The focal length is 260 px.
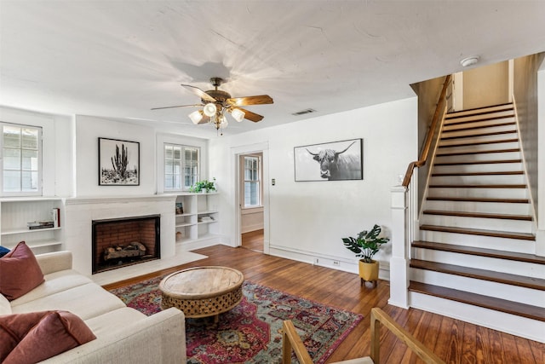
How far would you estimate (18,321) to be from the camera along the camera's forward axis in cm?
107

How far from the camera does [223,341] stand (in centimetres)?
218

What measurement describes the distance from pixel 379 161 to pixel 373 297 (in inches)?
71.8

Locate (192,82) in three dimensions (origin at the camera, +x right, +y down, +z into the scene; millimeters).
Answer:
(-852, -1055, 2699)

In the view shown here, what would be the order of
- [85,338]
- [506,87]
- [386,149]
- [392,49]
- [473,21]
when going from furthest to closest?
[506,87]
[386,149]
[392,49]
[473,21]
[85,338]

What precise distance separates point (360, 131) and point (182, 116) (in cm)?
278

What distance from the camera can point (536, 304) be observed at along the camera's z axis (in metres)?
2.29

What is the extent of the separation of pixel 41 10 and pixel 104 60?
2.11 feet

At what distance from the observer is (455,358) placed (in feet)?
6.37

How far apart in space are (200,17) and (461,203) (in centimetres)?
374

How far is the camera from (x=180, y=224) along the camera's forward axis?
5566 millimetres

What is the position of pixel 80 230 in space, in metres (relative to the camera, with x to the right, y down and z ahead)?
(-2.85, 0.72, 3.79)

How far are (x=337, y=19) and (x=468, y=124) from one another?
4489 millimetres

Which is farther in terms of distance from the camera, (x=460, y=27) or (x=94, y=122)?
(x=94, y=122)

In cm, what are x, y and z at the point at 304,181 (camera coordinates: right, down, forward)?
(56, -1, 447)

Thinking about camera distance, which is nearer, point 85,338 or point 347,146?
point 85,338

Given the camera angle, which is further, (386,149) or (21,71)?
(386,149)

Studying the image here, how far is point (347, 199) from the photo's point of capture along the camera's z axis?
3971 mm

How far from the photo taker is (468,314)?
243 cm

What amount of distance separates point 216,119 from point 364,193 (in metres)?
2.42

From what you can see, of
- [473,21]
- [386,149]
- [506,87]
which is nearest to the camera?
[473,21]

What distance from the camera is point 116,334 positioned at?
1230 millimetres

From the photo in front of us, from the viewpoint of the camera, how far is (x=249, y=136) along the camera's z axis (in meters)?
5.29
